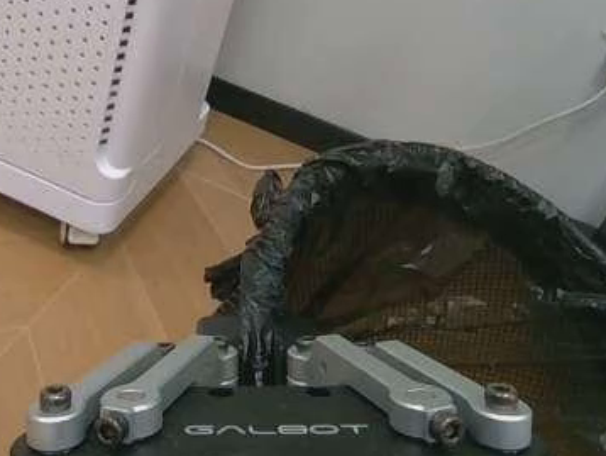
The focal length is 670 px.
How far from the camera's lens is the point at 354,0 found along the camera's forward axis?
1043 mm

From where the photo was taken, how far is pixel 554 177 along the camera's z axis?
1.113m

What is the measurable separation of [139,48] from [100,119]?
85 mm

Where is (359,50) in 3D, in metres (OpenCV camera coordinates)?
(0.090, -0.289, 1.080)

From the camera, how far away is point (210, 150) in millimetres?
1066

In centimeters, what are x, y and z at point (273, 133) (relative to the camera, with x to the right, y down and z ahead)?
(-5.4, -16.9, 117.4)

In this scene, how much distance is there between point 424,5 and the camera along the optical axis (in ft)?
3.358

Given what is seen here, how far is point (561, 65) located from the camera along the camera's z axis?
3.356 feet

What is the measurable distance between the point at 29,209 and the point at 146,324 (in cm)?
22.6

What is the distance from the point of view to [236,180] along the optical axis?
40.25 inches

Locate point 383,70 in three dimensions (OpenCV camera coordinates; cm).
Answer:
(12.8, -25.7, 108.8)

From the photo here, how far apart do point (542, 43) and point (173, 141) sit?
1.878ft

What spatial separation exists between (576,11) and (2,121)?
799 millimetres

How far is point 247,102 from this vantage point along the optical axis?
116.4cm

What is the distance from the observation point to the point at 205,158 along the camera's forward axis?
41.01 inches

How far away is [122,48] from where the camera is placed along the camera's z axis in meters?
0.604
